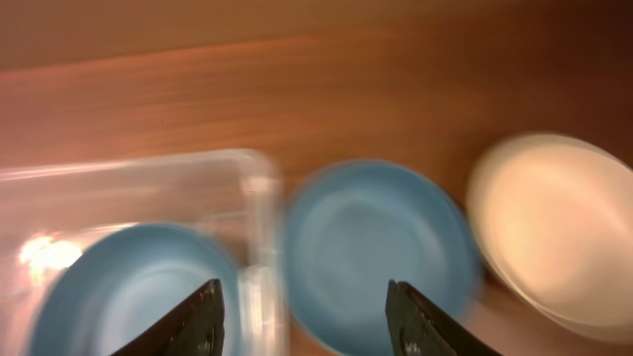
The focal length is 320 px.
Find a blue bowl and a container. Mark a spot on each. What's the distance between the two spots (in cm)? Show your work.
Blue bowl: at (377, 227), depth: about 37.9 cm
Container: at (210, 191), depth: about 39.1 cm
Difference across the image: about 20.6 cm
Depth difference = 39.1 - 37.9 = 1.2 cm
Straight-line distance = sqrt(difference across the image^2 + depth difference^2) = sqrt(20.6^2 + 1.2^2) = 20.6 cm
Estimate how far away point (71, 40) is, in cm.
44.4
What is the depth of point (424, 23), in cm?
50.7
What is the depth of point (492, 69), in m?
0.472
